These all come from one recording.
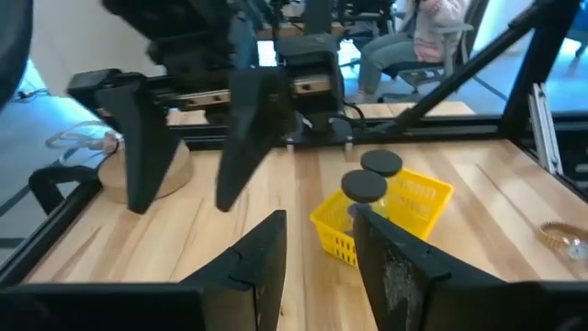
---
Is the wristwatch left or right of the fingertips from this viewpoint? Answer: Right.
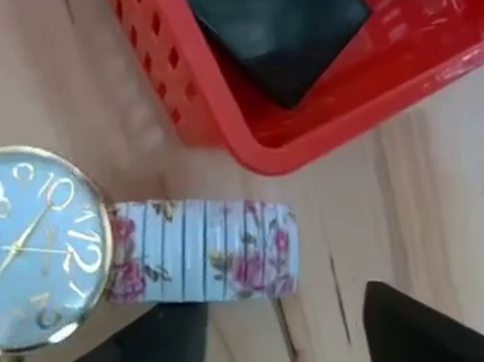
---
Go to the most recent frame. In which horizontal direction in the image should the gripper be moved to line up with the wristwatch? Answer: Left.
